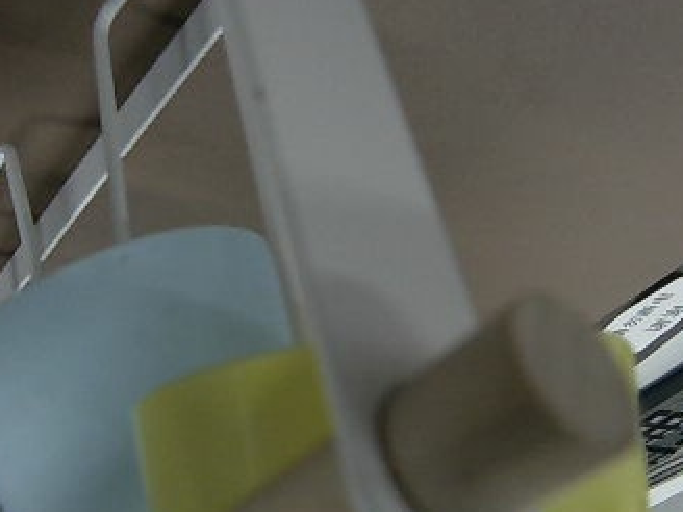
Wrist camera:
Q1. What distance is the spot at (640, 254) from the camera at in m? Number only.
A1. 0.415

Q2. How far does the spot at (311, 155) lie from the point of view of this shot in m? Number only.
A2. 0.086

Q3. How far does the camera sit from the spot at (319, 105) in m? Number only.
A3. 0.091

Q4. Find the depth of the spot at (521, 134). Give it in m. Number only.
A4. 0.325

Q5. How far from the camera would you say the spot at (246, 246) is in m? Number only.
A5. 0.197

